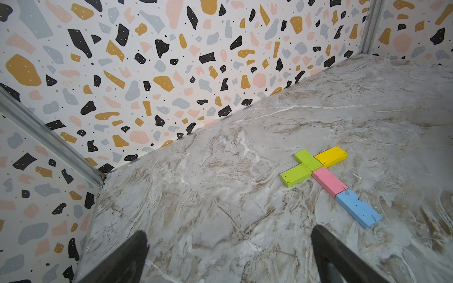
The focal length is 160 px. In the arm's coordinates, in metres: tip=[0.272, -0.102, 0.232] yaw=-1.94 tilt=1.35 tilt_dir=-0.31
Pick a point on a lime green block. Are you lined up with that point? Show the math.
Lime green block: at (299, 172)
Where the gripper would land, going straight down: below the picture
Offset right in the picture ≈ 0.118 m
Offset up in the picture ≈ 0.188 m
Picture right, in the arm's axes = (cos(yaw), sin(yaw)) = (cos(-1.94), sin(-1.94)) = (-0.361, -0.933)
Picture up, in the arm's axes = (-sin(yaw), cos(yaw)) = (0.933, -0.361)
Move = offset right · picture right + offset up · picture up = 0.118 · (-0.361, -0.933) + 0.188 · (0.933, -0.361) = (0.133, -0.178) m
Target = tip + move = (0.272, -0.102) + (0.133, -0.178) = (0.405, -0.280) m
Distance to move = √(0.133² + (-0.178)²) = 0.222 m
Lined up (within 0.02 m)? 0.222 ≥ 0.02, so no
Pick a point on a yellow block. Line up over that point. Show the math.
Yellow block: at (329, 157)
Where the gripper would land, going straight down: below the picture
Offset right in the picture ≈ 0.191 m
Offset up in the picture ≈ 0.214 m
Picture right, in the arm's axes = (cos(yaw), sin(yaw)) = (cos(-1.94), sin(-1.94)) = (-0.361, -0.933)
Picture up, in the arm's axes = (-sin(yaw), cos(yaw)) = (0.933, -0.361)
Move = offset right · picture right + offset up · picture up = 0.191 · (-0.361, -0.933) + 0.214 · (0.933, -0.361) = (0.131, -0.255) m
Target = tip + move = (0.272, -0.102) + (0.131, -0.255) = (0.403, -0.357) m
Distance to move = √(0.131² + (-0.255)²) = 0.287 m
Lined up to begin with (within 0.02 m)? 0.287 ≥ 0.02, so no
